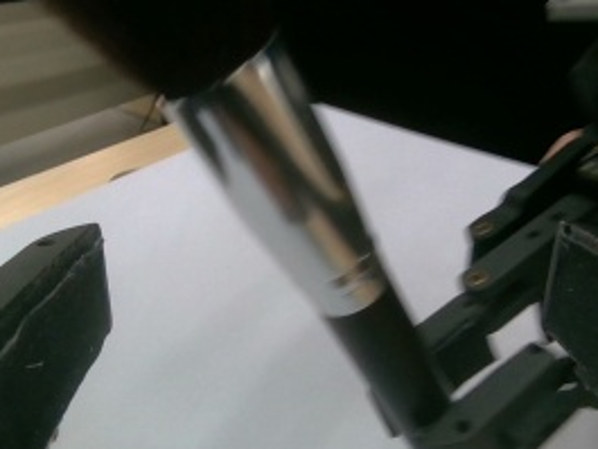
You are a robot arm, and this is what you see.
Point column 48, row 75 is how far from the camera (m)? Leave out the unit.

1.457

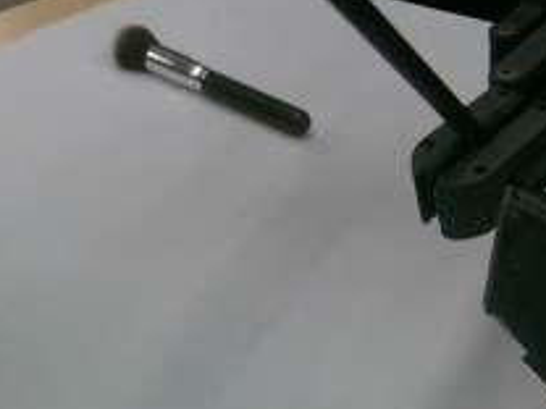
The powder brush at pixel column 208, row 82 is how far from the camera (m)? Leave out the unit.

0.374

